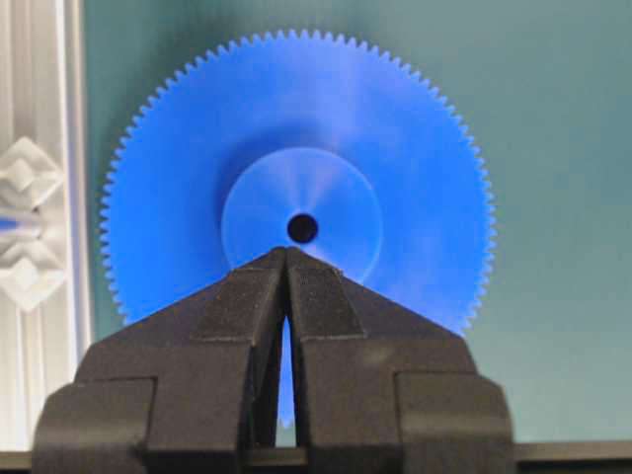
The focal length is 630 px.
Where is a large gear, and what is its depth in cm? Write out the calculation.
Pixel: (281, 127)
Opposite edges: (111, 173), (488, 185)
Span in pixels = √((488 − 111)² + (185 − 173)²) = 377 px
Actual span ≈ 15.3 cm
Depth = focal length × actual span / span in pixels = 630 × 15.3 / 377 = 25.6 cm
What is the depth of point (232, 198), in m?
0.24
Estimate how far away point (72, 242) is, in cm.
23.3
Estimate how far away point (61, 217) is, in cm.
22.9
